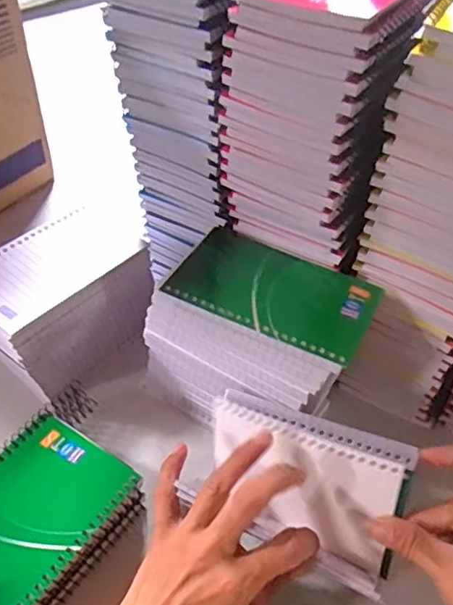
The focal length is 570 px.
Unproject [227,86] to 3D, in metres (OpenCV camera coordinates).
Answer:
(0.001, -0.135, 0.365)

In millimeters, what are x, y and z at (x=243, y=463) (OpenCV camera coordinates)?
(10, 95, 331)

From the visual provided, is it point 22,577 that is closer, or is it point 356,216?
point 22,577

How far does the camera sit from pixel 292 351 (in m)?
0.350

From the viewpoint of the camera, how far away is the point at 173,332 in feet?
1.345

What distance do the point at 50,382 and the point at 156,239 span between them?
0.149 metres

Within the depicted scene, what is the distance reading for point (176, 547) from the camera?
31.9 centimetres

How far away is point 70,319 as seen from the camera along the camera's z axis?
1.377ft

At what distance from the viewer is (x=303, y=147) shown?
13.73 inches

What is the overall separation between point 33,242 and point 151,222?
97mm

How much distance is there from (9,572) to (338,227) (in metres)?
0.291

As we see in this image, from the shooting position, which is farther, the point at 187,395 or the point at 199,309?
the point at 187,395

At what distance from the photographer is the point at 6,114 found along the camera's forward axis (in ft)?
1.894

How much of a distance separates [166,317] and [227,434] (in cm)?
9.2

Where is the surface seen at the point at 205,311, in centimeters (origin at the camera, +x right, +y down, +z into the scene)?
(-1.3, 0.6, 36.8)

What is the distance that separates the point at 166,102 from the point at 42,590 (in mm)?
318

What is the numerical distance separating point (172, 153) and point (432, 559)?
32.6cm

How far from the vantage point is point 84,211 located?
48.9cm

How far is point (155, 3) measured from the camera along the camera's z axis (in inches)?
14.11

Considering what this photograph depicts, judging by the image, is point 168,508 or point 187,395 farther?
point 187,395

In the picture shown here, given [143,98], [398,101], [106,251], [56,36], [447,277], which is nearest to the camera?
[398,101]

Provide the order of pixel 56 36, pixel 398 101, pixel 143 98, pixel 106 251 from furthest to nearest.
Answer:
pixel 56 36, pixel 106 251, pixel 143 98, pixel 398 101

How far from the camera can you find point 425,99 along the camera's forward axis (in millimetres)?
314
